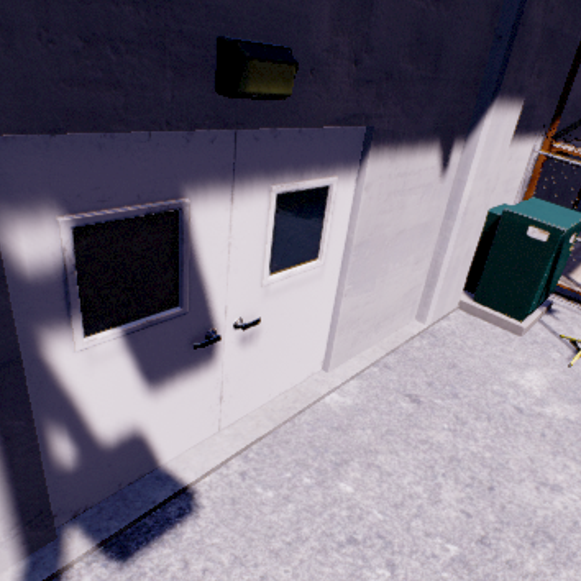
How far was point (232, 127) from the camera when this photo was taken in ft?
11.3

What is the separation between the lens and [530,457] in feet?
15.7

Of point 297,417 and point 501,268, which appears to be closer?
point 297,417

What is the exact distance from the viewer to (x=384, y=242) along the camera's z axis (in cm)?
553

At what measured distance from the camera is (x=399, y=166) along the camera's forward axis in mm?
5176

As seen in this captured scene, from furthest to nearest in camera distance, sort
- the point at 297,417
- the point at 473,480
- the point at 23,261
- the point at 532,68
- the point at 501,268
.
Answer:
the point at 501,268 > the point at 532,68 > the point at 297,417 > the point at 473,480 > the point at 23,261

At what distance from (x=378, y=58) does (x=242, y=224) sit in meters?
1.69

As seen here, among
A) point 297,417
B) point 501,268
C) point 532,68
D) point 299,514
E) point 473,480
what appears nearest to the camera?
point 299,514

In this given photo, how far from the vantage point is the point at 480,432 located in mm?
5071

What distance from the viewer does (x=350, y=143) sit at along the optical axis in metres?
4.57

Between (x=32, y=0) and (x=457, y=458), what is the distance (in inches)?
171

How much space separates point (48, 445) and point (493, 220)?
6342 mm

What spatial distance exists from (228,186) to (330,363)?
100 inches

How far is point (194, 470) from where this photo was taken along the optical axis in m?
4.18

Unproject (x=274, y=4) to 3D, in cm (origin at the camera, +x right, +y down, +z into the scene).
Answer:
(-5, -160, 337)

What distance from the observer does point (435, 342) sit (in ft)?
22.0

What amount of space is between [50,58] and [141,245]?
107 centimetres

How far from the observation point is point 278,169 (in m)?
4.01

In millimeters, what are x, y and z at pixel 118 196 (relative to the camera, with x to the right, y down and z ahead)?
(-893, -472, 3115)

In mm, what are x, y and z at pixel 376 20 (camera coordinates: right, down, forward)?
(659, -1907, 4127)

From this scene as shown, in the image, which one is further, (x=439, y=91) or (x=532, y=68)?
(x=532, y=68)

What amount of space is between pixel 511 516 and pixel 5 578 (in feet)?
12.2

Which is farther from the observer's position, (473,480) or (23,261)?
(473,480)
